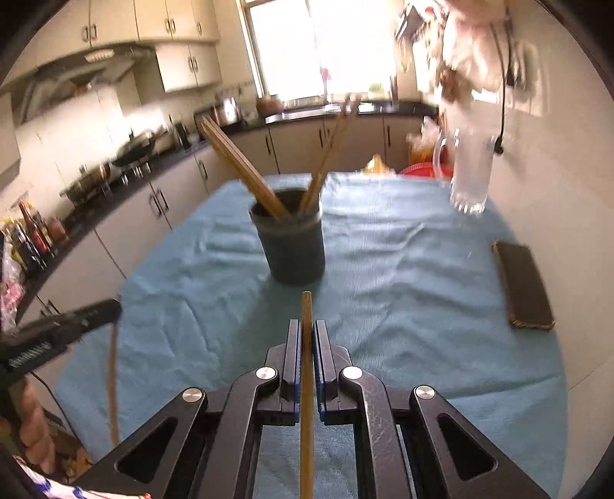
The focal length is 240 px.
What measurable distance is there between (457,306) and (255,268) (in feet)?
0.917

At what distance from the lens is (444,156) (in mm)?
979

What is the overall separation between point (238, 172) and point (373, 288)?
21.4 cm

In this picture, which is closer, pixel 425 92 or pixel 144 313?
pixel 144 313

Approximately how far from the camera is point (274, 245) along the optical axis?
26.0 centimetres

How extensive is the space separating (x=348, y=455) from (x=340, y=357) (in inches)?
5.18

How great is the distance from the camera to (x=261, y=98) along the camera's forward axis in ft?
4.985

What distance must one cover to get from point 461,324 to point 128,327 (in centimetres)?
45.4

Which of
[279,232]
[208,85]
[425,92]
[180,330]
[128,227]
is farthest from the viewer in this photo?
[208,85]

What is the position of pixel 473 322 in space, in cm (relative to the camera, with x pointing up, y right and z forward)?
(-6.5, 19.4, 21.1)

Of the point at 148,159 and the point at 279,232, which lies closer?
the point at 279,232

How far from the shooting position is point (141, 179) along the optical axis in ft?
3.172

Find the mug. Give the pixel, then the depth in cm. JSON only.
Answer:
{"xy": [470, 173], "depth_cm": 32.9}

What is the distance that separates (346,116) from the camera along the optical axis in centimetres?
19.9

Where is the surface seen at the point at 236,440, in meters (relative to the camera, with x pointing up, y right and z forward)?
(-0.047, -0.018, 0.049)

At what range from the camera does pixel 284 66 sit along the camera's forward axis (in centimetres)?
153.0

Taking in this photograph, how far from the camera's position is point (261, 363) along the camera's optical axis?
22.8cm

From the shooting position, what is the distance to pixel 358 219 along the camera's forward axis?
0.394m

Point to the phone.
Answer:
(524, 286)

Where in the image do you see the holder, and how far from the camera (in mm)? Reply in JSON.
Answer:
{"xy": [294, 246], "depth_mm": 259}
